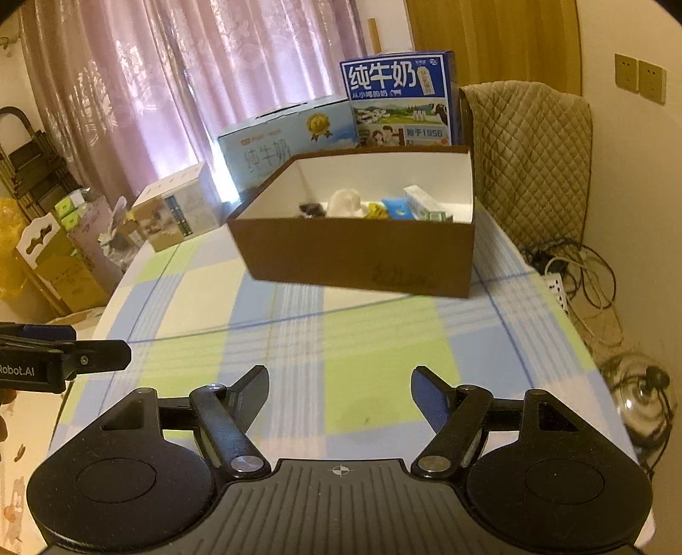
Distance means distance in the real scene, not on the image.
The distance from point (309, 323) to point (433, 96) is 48cm.
The distance from point (504, 166) to point (368, 546) is 83cm.
The distance from point (395, 372) to point (158, 175) is 172cm.
Point (158, 175) lies at roughly 147cm from the camera.
